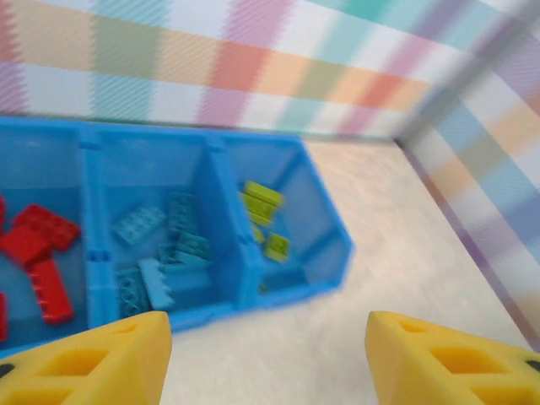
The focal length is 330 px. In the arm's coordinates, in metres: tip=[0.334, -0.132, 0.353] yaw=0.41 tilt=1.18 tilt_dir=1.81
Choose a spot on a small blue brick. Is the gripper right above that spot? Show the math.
Small blue brick: pixel (141, 221)
Going straight down, the gripper lands: below the image
Offset right in the image ≈ -0.053 m
Offset up in the image ≈ 0.232 m
Image right, in the arm's axes = (cos(yaw), sin(yaw)) = (cos(0.41), sin(0.41)) = (0.917, 0.399)
Image up, in the arm's axes = (-sin(yaw), cos(yaw)) = (-0.399, 0.917)
Move = offset right × image right + offset up × image up = -0.053 × (0.917, 0.399) + 0.232 × (-0.399, 0.917) = (-0.141, 0.192) m
Target = tip + move = (0.334, -0.132) + (-0.141, 0.192) = (0.193, 0.060) m
Distance to move = √((-0.141)² + 0.192²) = 0.238 m
Lined up (within 0.02 m)? 0.238 ≥ 0.02, so no
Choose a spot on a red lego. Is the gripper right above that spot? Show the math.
Red lego: pixel (53, 299)
Going straight down, the gripper lands: below the image
Offset right in the image ≈ -0.114 m
Offset up in the image ≈ 0.109 m
Image right, in the arm's axes = (cos(yaw), sin(yaw)) = (cos(0.41), sin(0.41)) = (0.917, 0.399)
Image up, in the arm's axes = (-sin(yaw), cos(yaw)) = (-0.399, 0.917)
Move = offset right × image right + offset up × image up = -0.114 × (0.917, 0.399) + 0.109 × (-0.399, 0.917) = (-0.148, 0.054) m
Target = tip + move = (0.334, -0.132) + (-0.148, 0.054) = (0.186, -0.078) m
Distance to move = √((-0.148)² + 0.054²) = 0.158 m
Lined up (within 0.02 m)? 0.158 ≥ 0.02, so no
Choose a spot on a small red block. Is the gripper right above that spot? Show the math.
Small red block: pixel (21, 244)
Going straight down, the gripper lands: below the image
Offset right in the image ≈ -0.163 m
Offset up in the image ≈ 0.161 m
Image right, in the arm's axes = (cos(yaw), sin(yaw)) = (cos(0.41), sin(0.41)) = (0.917, 0.399)
Image up, in the arm's axes = (-sin(yaw), cos(yaw)) = (-0.399, 0.917)
Move = offset right × image right + offset up × image up = -0.163 × (0.917, 0.399) + 0.161 × (-0.399, 0.917) = (-0.214, 0.083) m
Target = tip + move = (0.334, -0.132) + (-0.214, 0.083) = (0.120, -0.049) m
Distance to move = √((-0.214)² + 0.083²) = 0.230 m
Lined up (within 0.02 m)? 0.230 ≥ 0.02, so no
